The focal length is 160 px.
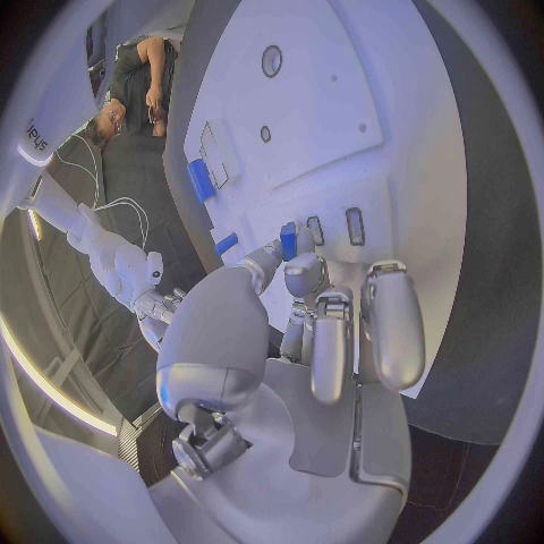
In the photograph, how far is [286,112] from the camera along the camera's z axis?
3.72 inches

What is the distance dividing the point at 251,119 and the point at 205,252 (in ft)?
1.44

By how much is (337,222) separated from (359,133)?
55 millimetres

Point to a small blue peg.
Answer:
(289, 238)

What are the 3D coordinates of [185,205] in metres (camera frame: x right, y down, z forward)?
(-0.299, -0.184, 0.453)

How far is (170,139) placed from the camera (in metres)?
0.33

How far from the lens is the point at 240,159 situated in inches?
6.43

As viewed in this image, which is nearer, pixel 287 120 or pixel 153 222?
pixel 287 120

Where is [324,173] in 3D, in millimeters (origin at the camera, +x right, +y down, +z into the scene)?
(40, -62, 106)

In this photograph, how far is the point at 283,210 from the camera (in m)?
0.15

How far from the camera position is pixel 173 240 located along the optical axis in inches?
35.11

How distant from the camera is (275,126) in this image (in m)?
0.11

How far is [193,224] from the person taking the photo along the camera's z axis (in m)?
0.47

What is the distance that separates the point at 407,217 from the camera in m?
0.07

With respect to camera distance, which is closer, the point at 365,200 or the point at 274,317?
the point at 365,200

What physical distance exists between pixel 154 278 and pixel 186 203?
24.8 cm

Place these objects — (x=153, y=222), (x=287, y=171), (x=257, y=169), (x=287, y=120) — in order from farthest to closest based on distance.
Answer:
(x=153, y=222), (x=257, y=169), (x=287, y=171), (x=287, y=120)

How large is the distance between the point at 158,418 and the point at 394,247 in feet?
4.91
